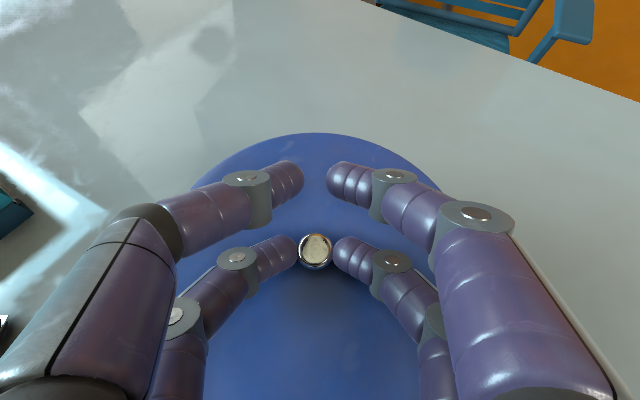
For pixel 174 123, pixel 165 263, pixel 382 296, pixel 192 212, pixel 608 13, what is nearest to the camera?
pixel 165 263

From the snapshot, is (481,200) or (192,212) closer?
(192,212)

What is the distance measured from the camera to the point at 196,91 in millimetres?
361

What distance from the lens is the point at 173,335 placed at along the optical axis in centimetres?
9.7

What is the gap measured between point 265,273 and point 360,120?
0.25 m

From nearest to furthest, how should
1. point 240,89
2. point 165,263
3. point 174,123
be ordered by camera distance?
point 165,263 → point 174,123 → point 240,89

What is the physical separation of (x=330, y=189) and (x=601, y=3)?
158.2cm

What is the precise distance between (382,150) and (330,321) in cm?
12.4

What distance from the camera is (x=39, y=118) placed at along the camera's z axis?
0.34m

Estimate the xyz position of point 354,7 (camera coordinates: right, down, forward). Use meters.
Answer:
(0.055, -0.306, 0.451)

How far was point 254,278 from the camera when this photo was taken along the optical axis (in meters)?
0.14

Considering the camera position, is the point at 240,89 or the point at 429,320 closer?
the point at 429,320

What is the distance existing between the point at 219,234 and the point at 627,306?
1.123 ft

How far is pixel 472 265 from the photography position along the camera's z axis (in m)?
0.07

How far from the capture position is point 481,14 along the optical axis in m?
1.30

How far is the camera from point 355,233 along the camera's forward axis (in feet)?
0.58

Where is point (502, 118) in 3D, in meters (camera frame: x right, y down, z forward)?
(0.221, -0.099, 0.343)

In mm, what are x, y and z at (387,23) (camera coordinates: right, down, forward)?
(103, -269, 431)

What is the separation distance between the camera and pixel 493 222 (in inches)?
3.24

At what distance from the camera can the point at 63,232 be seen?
272mm

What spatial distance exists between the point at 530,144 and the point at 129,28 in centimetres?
56.7

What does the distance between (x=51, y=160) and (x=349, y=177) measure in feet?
1.18

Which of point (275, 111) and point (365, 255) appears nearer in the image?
point (365, 255)
